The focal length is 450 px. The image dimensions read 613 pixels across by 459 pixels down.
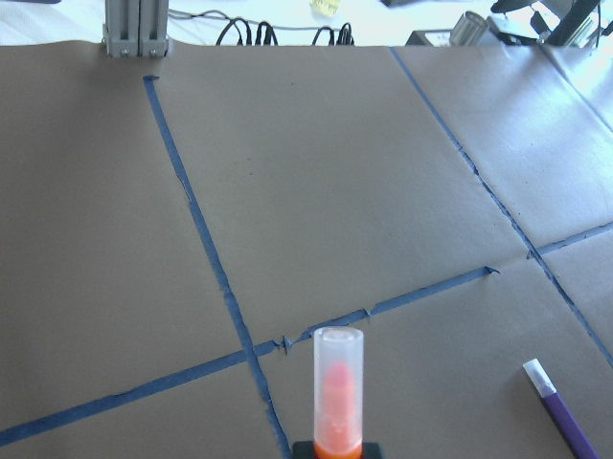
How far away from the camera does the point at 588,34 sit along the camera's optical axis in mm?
1046

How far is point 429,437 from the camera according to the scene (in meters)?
0.389

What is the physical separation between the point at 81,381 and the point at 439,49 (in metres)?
0.742

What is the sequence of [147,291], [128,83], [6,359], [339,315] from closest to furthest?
[6,359] < [147,291] < [339,315] < [128,83]

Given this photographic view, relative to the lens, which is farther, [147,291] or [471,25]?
[471,25]

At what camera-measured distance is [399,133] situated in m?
0.615

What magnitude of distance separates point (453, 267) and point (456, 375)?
12.7cm

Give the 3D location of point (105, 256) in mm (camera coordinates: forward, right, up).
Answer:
(387, -175, -22)

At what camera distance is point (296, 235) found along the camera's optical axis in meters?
0.464

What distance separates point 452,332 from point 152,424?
11.68 inches

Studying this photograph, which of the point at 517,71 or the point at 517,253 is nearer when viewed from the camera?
the point at 517,253

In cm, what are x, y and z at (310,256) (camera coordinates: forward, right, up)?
(45.5, 0.4, -2.5)

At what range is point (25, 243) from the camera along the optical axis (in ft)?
1.219

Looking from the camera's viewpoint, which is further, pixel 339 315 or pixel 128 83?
pixel 128 83

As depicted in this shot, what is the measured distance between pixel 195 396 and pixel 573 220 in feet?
1.842

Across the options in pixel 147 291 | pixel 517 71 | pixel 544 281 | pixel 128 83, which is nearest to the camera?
pixel 147 291

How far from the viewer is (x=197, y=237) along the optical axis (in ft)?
1.397

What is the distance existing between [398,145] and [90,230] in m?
0.393

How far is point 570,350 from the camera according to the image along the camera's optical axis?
19.46 inches

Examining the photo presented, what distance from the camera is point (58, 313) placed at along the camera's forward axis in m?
0.350

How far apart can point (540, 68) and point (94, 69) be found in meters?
0.800

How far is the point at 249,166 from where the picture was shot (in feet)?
1.626

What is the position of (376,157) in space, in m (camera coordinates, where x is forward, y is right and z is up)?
(0.573, 0.090, 0.096)
